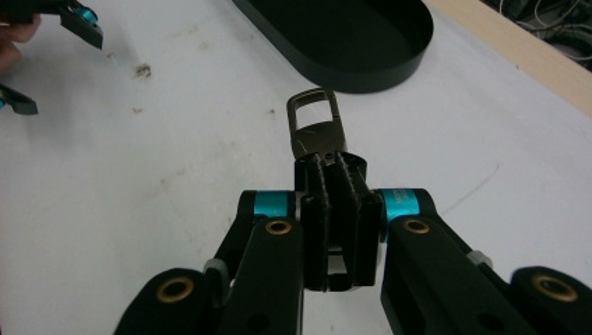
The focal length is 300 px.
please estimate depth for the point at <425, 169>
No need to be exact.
It's roughly 26 cm from the lens.

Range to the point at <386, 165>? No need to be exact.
26 cm.

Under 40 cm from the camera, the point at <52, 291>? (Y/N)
Y.

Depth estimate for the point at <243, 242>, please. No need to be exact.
Somewhere near 8 cm.

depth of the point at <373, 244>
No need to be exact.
About 8 cm from the camera.

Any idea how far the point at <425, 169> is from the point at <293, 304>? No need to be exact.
24 cm

